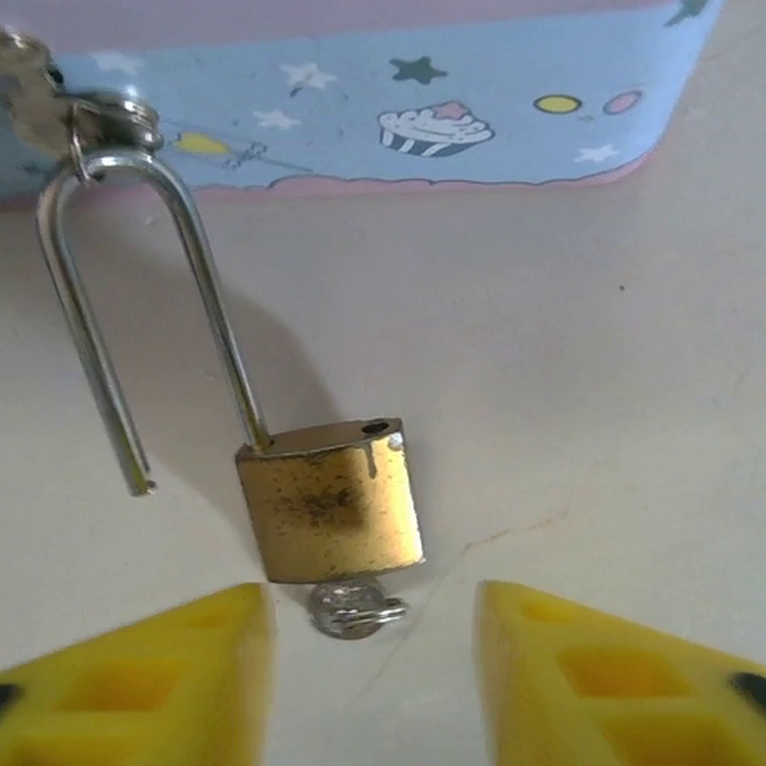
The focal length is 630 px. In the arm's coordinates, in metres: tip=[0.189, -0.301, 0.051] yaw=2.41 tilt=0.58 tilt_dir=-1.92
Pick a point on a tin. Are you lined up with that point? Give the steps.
Tin: at (379, 96)
Spot straight below the gripper: (402, 578)
Error right in the picture ≈ 0.005 m (measured parallel to the ground, though from here the point appears left of the landing spot)
Error up in the picture ≈ 0.073 m
Picture right, in the arm's axes = (cos(yaw), sin(yaw)) = (cos(2.41), sin(2.41)) = (-0.744, 0.668)
Picture up, in the arm's axes = (-sin(yaw), cos(yaw)) = (-0.668, -0.744)
Move = error right × picture right + error up × picture up = 0.005 × (-0.744, 0.668) + 0.073 × (-0.668, -0.744) = (-0.052, -0.051) m
Target = tip + move = (0.189, -0.301) + (-0.052, -0.051) = (0.137, -0.352) m
Distance to move = √((-0.052)² + (-0.051)²) = 0.073 m
Lined up (within 0.02 m)? 0.073 ≥ 0.02, so no
